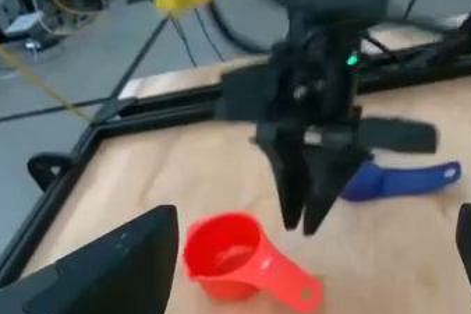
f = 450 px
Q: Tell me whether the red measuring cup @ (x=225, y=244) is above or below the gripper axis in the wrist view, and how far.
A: down: 175 millimeters
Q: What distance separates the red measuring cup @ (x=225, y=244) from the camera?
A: approx. 431 millimeters
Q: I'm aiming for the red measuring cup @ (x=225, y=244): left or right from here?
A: left
